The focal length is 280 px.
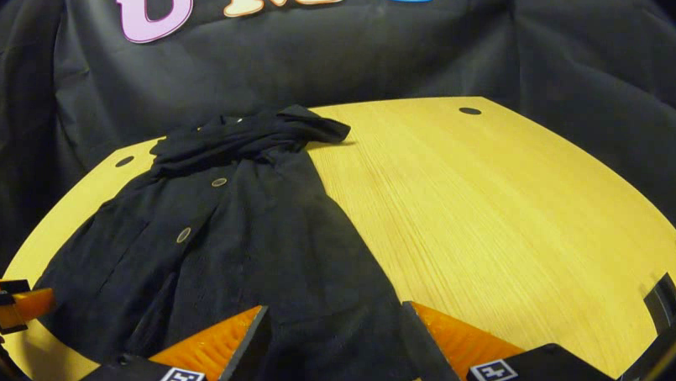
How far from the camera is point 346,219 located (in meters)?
0.29

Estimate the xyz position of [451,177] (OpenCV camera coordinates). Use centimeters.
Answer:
(15.1, -2.2, 34.8)

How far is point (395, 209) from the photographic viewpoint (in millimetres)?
301

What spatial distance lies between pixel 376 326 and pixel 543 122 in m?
1.06

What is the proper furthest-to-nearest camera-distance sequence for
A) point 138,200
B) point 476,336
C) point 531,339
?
point 138,200 → point 531,339 → point 476,336

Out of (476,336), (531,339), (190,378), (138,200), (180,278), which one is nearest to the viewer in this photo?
(190,378)

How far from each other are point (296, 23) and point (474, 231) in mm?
774

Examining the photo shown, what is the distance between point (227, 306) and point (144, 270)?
0.358 feet

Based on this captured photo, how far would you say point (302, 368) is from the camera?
0.15 meters

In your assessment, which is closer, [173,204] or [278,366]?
[278,366]

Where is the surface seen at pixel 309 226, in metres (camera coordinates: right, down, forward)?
(-0.028, 0.040, 0.275)

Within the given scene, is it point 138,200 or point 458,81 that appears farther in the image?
point 458,81

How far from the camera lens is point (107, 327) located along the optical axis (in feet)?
0.51

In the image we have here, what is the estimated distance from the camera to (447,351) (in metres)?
0.09

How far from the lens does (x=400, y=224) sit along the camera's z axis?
0.28m

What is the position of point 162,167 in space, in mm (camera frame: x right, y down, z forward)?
(-286, -49, 390)

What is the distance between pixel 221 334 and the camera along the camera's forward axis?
104 millimetres

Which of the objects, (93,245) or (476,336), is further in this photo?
(93,245)

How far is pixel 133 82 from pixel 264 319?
0.97 m

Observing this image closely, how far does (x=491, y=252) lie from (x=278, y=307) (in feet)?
0.66

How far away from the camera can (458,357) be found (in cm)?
8.1

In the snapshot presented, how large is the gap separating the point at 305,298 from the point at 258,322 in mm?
87

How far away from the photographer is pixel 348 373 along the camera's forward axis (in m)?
0.15
